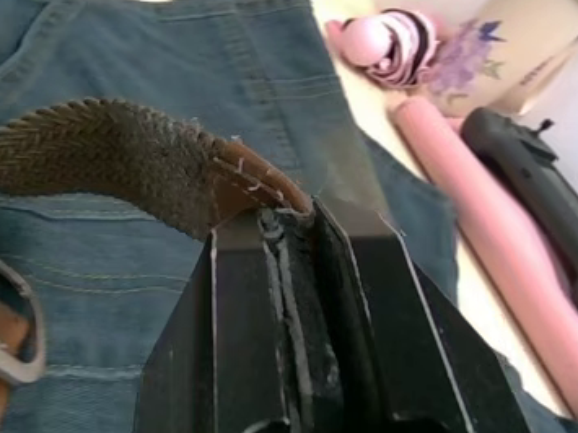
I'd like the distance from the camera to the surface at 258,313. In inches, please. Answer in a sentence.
The distance between the lens and the surface at 258,313 is 2.5 in.
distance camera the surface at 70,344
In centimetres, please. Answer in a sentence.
From where the picture was taken, the surface at 70,344 is about 20.6 cm away.
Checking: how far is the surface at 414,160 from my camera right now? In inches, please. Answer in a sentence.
The depth of the surface at 414,160 is 22.4 in.
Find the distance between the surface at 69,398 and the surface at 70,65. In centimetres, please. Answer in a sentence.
The Euclidean distance from the surface at 69,398 to the surface at 70,65 measures 17.3 cm.
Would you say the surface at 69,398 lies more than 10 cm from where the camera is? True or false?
true
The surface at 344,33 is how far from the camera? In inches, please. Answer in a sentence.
The distance from the camera to the surface at 344,33 is 23.3 in.
